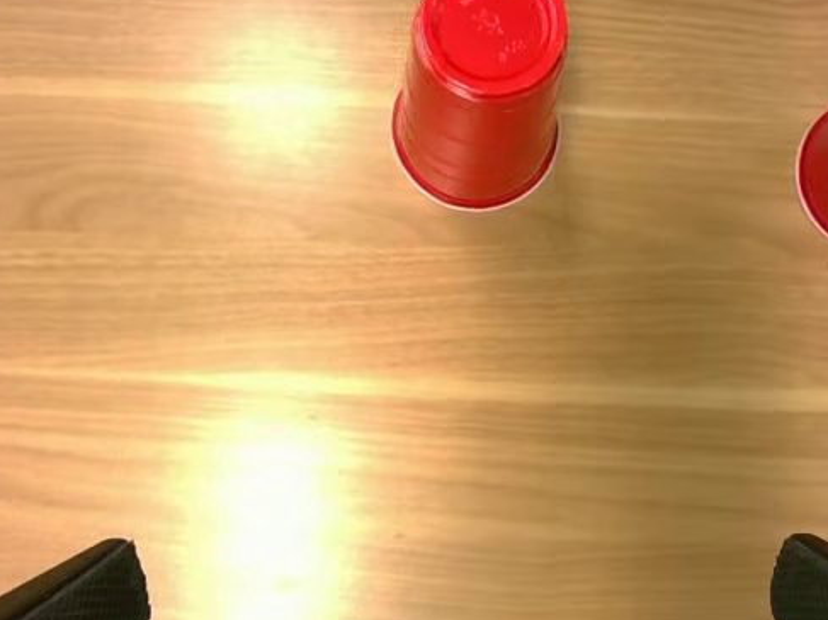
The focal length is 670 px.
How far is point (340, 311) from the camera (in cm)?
37.3
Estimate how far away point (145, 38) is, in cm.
37.7
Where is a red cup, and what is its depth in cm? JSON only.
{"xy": [475, 131], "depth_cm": 29.6}
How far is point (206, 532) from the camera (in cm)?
36.5
